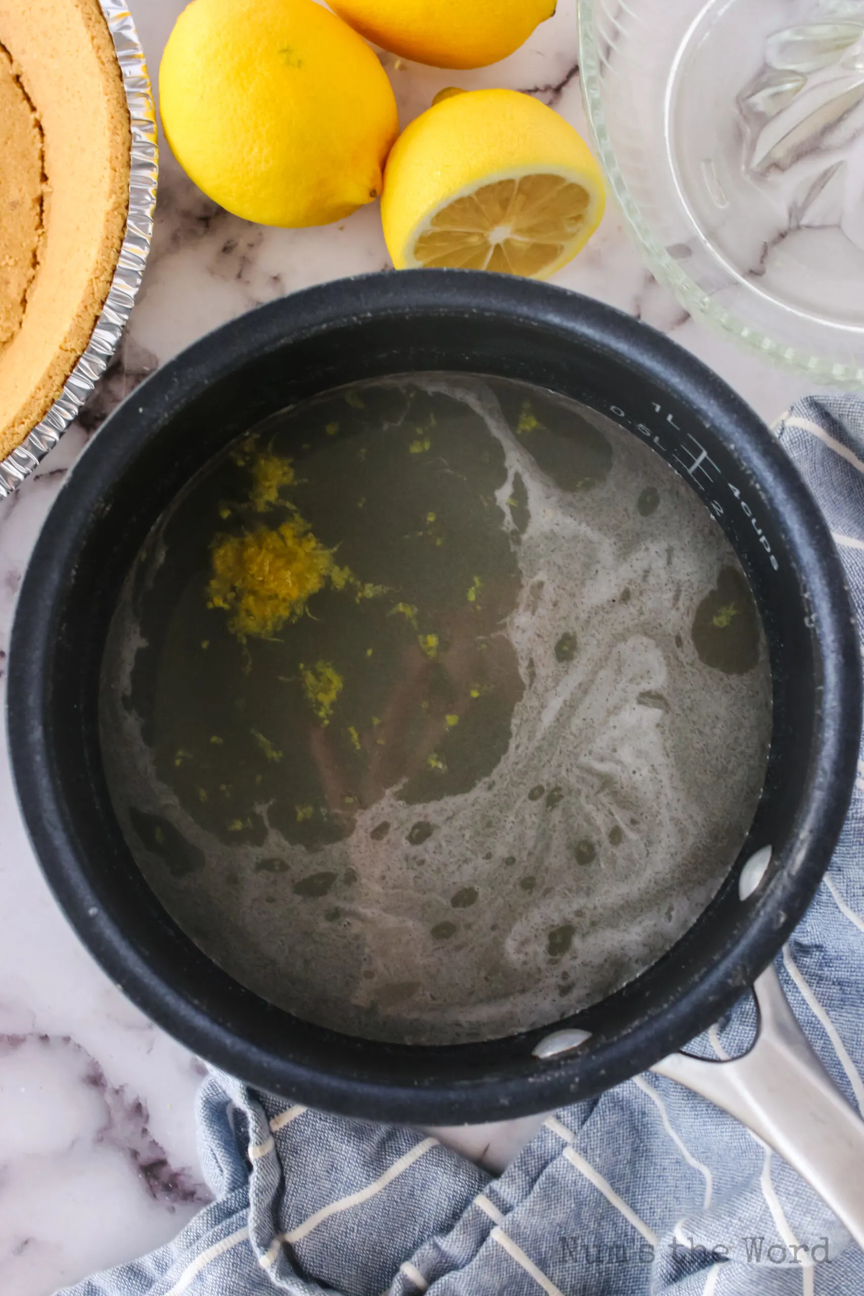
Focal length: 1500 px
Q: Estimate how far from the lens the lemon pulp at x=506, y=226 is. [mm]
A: 402 mm
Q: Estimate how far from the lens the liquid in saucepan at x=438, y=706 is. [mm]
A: 401 mm
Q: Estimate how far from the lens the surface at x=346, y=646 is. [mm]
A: 401 mm
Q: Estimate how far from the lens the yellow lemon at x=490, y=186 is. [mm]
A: 386 mm
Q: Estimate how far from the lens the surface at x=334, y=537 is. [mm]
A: 402 mm
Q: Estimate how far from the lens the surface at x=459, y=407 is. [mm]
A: 405 mm
